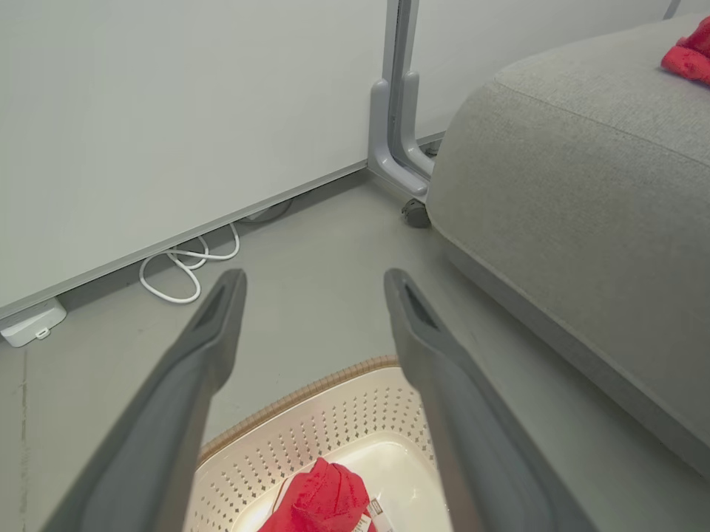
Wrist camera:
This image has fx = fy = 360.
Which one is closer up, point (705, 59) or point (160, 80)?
point (705, 59)

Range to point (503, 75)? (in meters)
0.452

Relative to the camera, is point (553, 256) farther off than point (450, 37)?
no

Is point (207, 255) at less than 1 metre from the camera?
yes

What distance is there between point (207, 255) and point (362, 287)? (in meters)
0.308

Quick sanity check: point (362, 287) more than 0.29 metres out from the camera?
yes

